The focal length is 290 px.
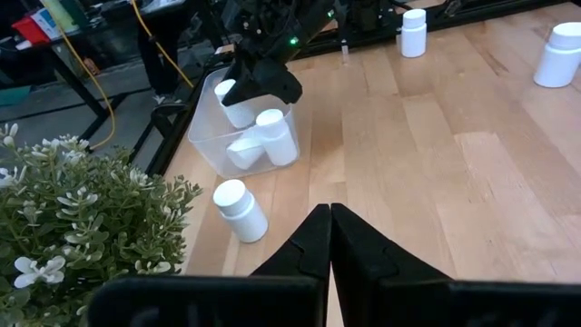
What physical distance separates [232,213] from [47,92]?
4.392 meters

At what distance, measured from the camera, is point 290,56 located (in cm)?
36.7

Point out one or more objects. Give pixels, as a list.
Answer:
- clear basket (208,127)

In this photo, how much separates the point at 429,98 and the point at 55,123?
353.0 centimetres

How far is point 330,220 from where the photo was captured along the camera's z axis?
0.089 metres

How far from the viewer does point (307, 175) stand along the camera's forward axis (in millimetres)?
391

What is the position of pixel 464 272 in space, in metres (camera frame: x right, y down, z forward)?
(0.151, 0.094, 0.257)

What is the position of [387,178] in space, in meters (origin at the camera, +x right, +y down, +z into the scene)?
(0.113, 0.014, 0.353)

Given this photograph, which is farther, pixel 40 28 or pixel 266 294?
pixel 40 28

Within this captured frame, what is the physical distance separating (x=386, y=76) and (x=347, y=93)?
0.245 feet

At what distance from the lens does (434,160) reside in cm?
35.5

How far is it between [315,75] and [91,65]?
126.69 inches

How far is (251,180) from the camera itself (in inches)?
16.26

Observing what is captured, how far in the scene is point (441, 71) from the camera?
47.7cm

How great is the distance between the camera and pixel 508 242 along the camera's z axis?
0.265 m

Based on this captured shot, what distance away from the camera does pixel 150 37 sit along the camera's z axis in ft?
6.416

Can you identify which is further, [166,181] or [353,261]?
[166,181]
